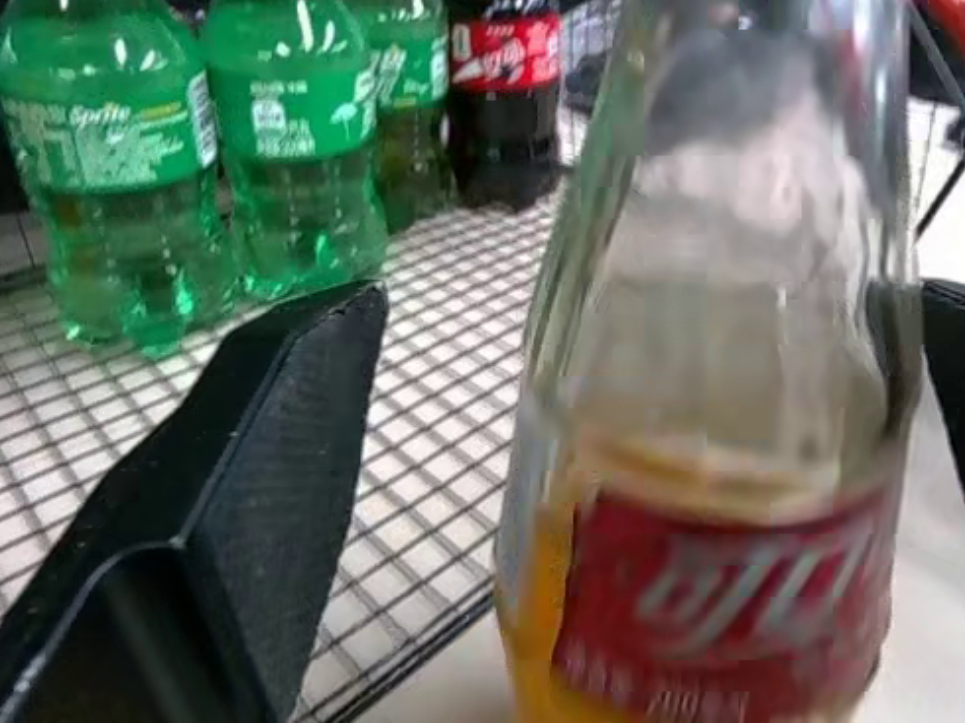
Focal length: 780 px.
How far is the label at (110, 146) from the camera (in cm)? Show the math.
Physical size ≈ 3.0 cm
Endpoints: (107, 101), (115, 192)
Size in the image = √((115 - 107)² + (192 - 101)²) = 91 px
Depth = focal length · physical size / size in the image = 780 · 3.0 / 91 = 25.7 cm
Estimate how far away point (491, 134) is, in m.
0.40
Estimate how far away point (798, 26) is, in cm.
8.3
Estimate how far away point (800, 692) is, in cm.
9.2
